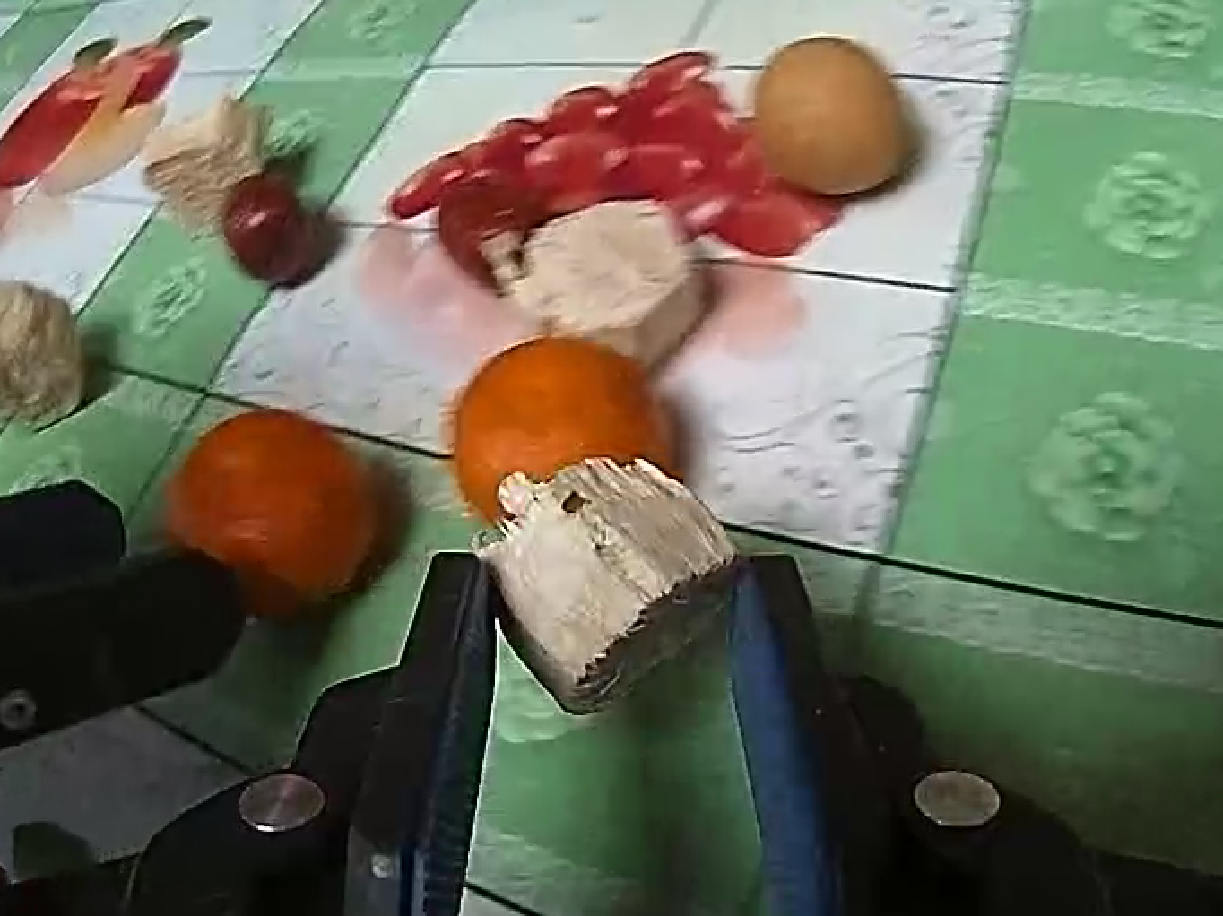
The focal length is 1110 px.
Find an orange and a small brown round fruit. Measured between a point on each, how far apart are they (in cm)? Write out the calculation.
Orange: pixel (558, 400), depth ~ 15.1 cm
Small brown round fruit: pixel (827, 110), depth ~ 17.3 cm
Gap across the image ~ 6.1 cm
Depth gap = 17.3 - 15.1 = 2.2 cm
Distance = sqrt(gap across the image**2 + depth gap**2) = sqrt(6.1**2 + 2.2**2) = 6.5 cm
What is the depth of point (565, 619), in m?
0.112
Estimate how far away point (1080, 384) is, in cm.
15.0
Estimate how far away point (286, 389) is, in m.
0.206
